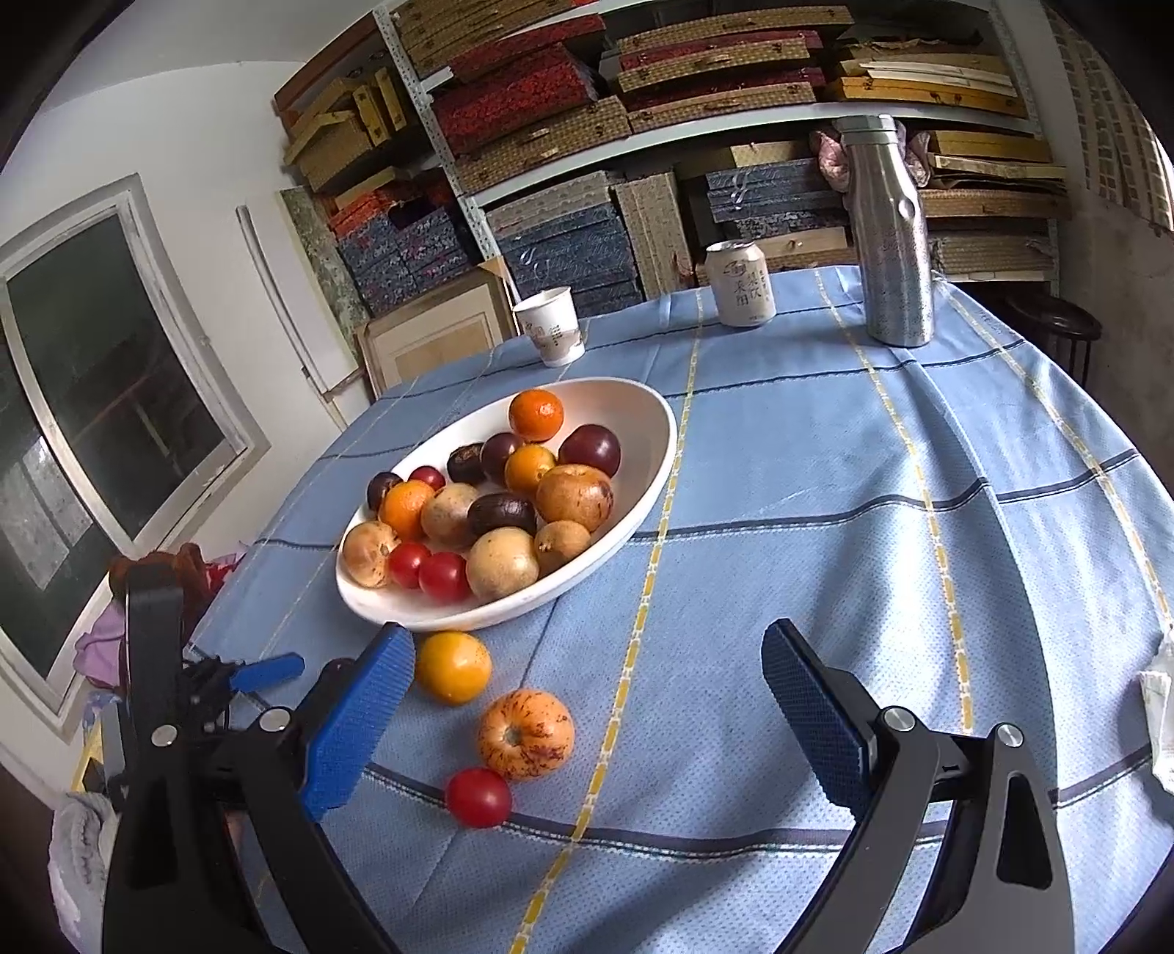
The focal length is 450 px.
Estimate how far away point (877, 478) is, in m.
0.220
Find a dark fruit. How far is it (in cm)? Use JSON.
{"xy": [593, 445], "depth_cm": 27.8}
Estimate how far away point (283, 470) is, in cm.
124.9
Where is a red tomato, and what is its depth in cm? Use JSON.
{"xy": [478, 800], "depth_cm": 14.4}
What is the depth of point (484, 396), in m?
0.545
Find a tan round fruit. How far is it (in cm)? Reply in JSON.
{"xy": [368, 544], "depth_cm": 26.5}
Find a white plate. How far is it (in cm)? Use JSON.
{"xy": [629, 409], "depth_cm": 33.0}
